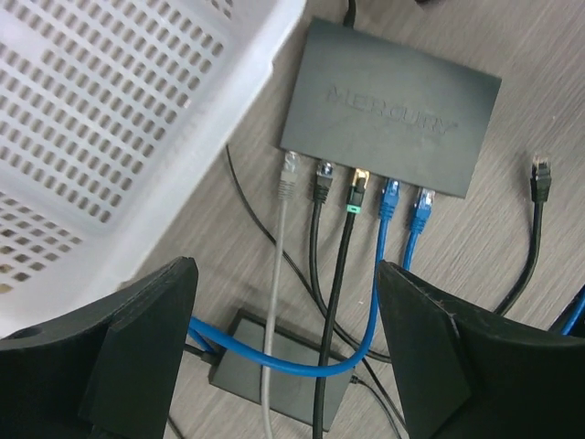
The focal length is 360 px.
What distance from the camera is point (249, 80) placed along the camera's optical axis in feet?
0.61

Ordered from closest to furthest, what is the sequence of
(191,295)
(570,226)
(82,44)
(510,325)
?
(510,325)
(191,295)
(82,44)
(570,226)

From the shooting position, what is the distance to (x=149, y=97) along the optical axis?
0.28 meters

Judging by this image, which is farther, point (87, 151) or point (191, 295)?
point (87, 151)

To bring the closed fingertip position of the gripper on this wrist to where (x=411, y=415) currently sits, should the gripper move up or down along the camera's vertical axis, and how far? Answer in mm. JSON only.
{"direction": "down", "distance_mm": 40}

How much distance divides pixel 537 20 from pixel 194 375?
1.402 feet

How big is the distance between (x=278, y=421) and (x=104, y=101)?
312mm

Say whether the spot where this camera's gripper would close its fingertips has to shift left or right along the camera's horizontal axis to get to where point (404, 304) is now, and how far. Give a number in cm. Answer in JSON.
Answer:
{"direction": "right", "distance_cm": 3.8}

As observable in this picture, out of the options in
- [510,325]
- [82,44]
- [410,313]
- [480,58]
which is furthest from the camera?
[480,58]

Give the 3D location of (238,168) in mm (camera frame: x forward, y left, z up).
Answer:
(295, 45, 43)

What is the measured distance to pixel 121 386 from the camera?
83 mm

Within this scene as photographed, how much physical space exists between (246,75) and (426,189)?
17.7cm

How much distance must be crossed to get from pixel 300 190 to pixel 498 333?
0.782 feet

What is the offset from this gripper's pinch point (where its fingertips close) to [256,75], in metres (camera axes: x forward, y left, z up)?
(0.037, 0.016, 0.094)

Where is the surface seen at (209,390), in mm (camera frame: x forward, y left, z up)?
(320, 75, -151)

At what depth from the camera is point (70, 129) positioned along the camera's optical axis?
10.68 inches

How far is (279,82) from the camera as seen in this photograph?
28.8 cm

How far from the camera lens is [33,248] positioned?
0.24 metres

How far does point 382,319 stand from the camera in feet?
0.46

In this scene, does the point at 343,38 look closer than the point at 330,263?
Yes

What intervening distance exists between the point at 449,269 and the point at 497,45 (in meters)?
0.20

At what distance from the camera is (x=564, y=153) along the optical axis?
0.32 metres

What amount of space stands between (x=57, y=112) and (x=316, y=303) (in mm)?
254

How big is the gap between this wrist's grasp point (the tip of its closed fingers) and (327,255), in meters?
0.17

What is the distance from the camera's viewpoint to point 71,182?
0.28 m

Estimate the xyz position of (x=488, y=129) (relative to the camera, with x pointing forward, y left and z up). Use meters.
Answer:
(0.313, -0.172, 0.081)

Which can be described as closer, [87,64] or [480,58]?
[87,64]
